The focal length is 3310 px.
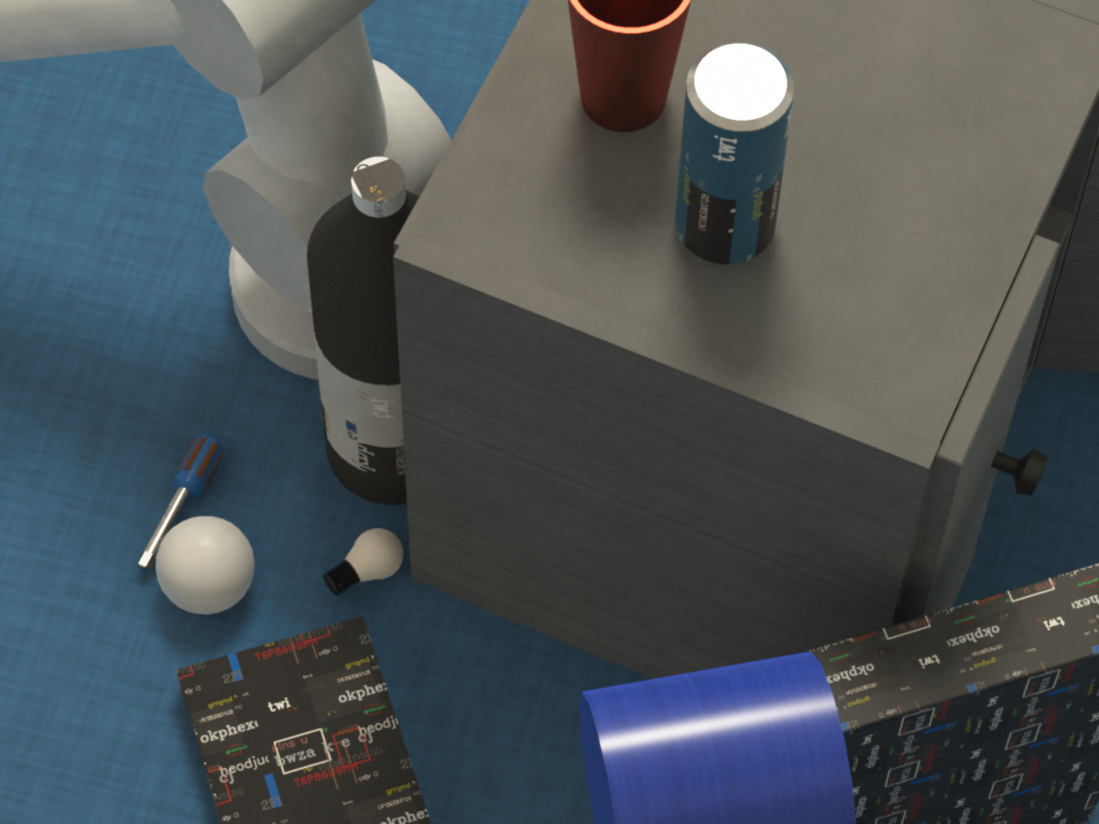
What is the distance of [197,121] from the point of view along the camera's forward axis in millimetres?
2234

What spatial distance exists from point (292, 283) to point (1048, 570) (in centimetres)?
50.6

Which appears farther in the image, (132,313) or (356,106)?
(132,313)

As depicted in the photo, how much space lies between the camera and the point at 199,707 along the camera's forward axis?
1.994 m

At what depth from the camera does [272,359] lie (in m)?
2.137

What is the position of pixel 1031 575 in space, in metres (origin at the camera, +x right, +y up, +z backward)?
(0.303, -0.103, -2.077)

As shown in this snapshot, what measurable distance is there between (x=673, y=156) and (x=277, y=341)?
43.3 cm

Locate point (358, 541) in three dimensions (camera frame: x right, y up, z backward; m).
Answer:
(-0.118, -0.080, -2.053)

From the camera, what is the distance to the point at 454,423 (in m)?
1.864

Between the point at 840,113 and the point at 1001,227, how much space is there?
0.109 meters

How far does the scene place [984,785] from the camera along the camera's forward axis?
1.880 meters

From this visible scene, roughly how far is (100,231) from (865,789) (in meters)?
0.682

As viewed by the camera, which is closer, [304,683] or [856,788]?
[856,788]

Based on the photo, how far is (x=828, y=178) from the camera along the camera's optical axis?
5.775 ft

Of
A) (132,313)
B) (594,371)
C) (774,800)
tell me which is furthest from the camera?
(132,313)

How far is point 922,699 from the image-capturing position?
1.743 metres

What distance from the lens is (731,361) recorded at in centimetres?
170.6
